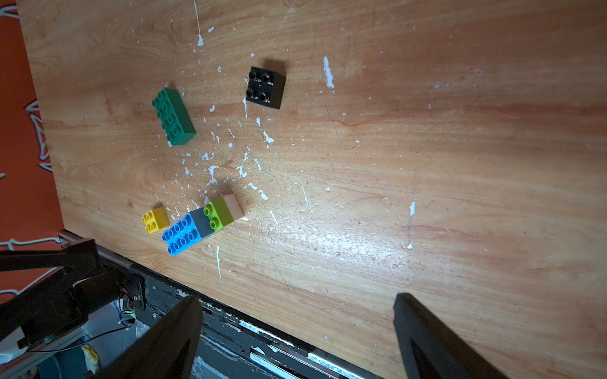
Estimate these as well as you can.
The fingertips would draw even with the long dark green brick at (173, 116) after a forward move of 22.3 cm.
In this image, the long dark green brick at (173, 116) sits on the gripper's left.
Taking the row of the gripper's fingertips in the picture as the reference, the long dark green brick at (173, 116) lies above it.
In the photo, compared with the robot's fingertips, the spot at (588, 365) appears lower.
